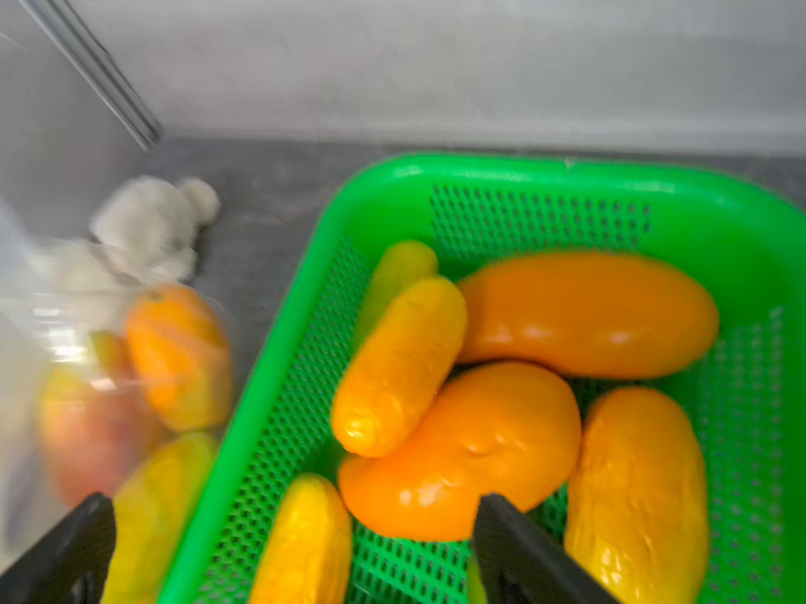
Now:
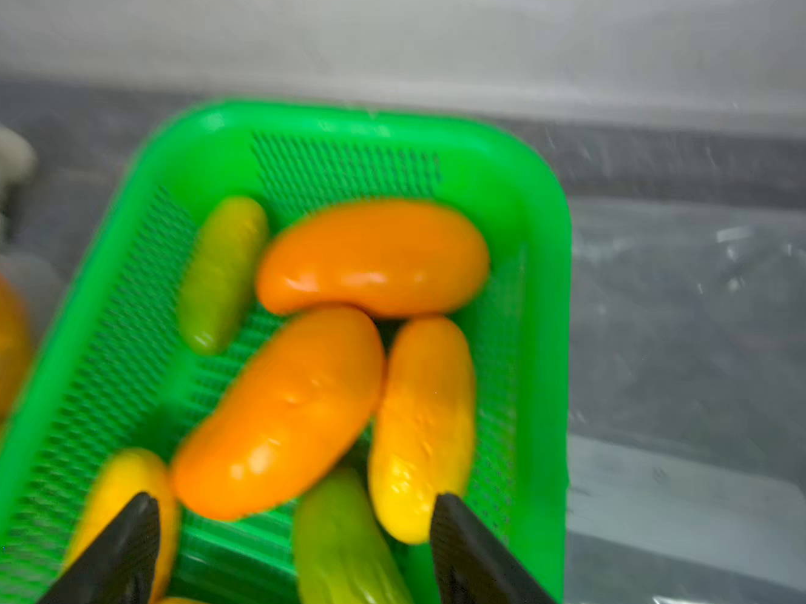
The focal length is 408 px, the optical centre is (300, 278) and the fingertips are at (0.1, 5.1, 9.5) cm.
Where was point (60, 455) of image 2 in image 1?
[259, 469]
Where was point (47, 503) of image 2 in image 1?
[248, 511]
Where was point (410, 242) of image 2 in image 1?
[614, 298]
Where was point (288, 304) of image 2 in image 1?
[466, 353]
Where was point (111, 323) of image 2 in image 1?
[302, 356]
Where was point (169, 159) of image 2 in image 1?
[353, 208]
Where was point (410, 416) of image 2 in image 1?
[620, 499]
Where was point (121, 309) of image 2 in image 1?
[310, 344]
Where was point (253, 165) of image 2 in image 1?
[428, 213]
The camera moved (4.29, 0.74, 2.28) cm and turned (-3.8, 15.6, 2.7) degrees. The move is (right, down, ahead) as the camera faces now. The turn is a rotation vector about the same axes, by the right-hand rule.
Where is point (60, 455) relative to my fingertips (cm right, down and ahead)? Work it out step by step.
Match in image 1: (259, 469)
Lens distortion: small
With the camera's turn undone = (259, 469) rotated by (3.8, -15.6, -2.7) degrees = (153, 452)
Disparity in x = 153 - 60 = 93 px
Pixels from centre = 153 - 300 = -147 px
Depth = (focal length · move right - pixels from centre · move ahead) / disparity = (408 · 4.29 - (-147) · 2.28) / 93 = (1750.32 - (-335.16)) / 93 = 2085.48 / 93 = 22.4 cm
Right of the camera ≈ -13.2 cm
Down from the camera ≈ 9.1 cm
From the fingertips = (right, down, depth) - fingertips = (-13.2, 9.1, 22.4) - (0.1, 5.1, 9.5) = (-13.3, 4.0, 12.9) cm
Would closing now pinch that exact spot? no
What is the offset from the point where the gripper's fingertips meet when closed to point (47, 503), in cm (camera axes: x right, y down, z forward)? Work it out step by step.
Match in image 1: (248, 511)
Lens distortion: small
With the camera's turn undone = (248, 511) rotated by (3.8, -15.6, -2.7) degrees = (143, 496)
Disparity in x = 143 - 47 = 96 px
Pixels from centre = 143 - 300 = -157 px
Depth = (focal length · move right - pixels from centre · move ahead) / disparity = (408 · 4.29 - (-157) · 2.28) / 96 = (1750.32 - (-357.96)) / 96 = 2108.28 / 96 = 22.0 cm
Right of the camera ≈ -13.7 cm
Down from the camera ≈ 11.3 cm
From the fingertips = (right, down, depth) - fingertips = (-13.7, 11.3, 22.0) - (0.1, 5.1, 9.5) = (-13.8, 6.2, 12.5) cm
Would closing now pinch that exact spot? no
